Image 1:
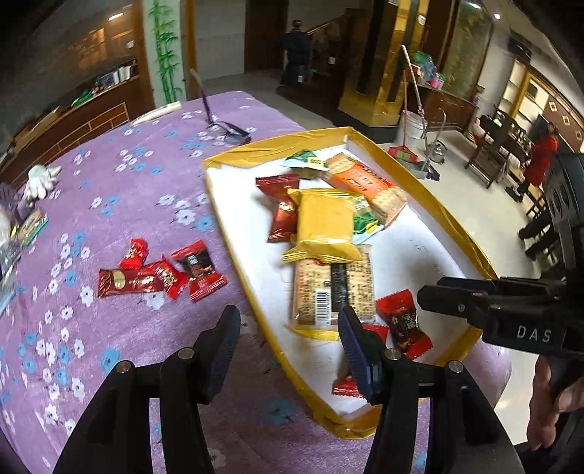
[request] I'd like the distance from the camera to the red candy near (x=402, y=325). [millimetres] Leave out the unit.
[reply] 167
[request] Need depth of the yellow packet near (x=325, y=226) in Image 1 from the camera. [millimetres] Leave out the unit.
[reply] 180
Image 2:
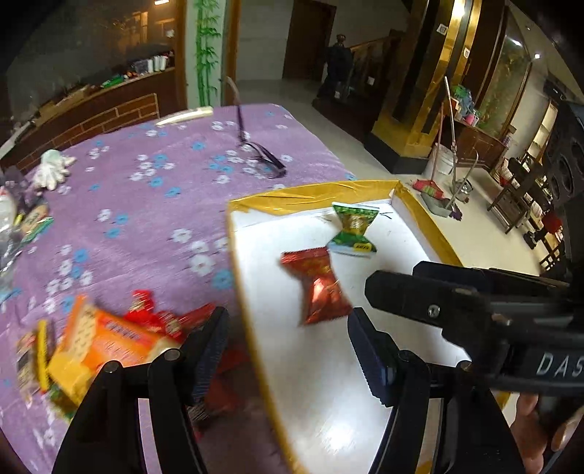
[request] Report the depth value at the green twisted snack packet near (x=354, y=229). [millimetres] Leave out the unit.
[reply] 225
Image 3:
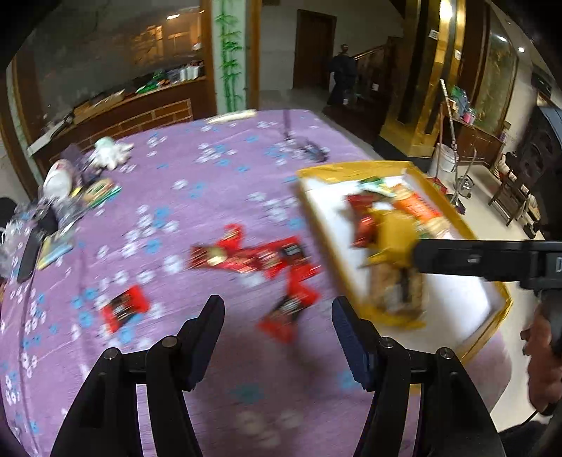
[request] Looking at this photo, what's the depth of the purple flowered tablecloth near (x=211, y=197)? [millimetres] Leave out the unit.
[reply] 327
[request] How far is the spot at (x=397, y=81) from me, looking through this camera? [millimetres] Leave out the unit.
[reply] 1389
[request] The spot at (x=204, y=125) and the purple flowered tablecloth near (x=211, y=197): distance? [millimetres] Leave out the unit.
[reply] 324
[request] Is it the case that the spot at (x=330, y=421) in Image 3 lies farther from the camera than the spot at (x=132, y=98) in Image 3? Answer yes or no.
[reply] no
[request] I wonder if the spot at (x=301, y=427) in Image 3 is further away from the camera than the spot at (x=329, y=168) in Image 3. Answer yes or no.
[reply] no
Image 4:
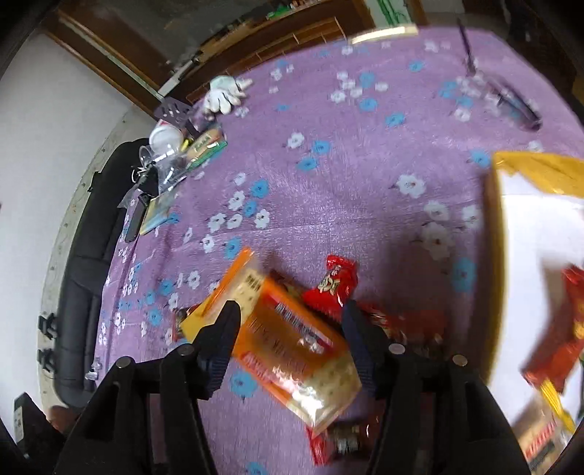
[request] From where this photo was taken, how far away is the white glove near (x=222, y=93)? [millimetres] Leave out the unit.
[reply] 377
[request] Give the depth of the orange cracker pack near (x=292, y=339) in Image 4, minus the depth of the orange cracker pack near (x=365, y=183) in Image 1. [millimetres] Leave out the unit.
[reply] -131
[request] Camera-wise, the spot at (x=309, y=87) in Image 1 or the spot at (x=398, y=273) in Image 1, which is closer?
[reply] spot at (x=398, y=273) in Image 1
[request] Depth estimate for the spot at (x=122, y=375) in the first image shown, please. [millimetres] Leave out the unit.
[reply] 56
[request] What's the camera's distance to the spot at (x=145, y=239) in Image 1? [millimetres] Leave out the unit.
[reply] 226
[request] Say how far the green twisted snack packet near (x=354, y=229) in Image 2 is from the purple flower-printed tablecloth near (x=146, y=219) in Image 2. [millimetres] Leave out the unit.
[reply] 256
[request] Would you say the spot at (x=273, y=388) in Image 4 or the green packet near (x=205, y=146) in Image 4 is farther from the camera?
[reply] green packet near (x=205, y=146) in Image 4
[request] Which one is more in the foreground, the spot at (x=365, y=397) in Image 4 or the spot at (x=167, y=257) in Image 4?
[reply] spot at (x=365, y=397) in Image 4
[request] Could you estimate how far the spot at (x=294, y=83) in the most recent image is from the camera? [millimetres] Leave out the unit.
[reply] 309
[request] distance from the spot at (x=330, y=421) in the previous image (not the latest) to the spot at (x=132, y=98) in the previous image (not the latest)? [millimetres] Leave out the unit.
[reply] 1311
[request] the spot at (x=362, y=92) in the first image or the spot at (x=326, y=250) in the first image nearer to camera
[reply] spot at (x=326, y=250) in the first image
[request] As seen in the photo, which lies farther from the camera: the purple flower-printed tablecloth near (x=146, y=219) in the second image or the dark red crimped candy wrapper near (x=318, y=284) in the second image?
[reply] purple flower-printed tablecloth
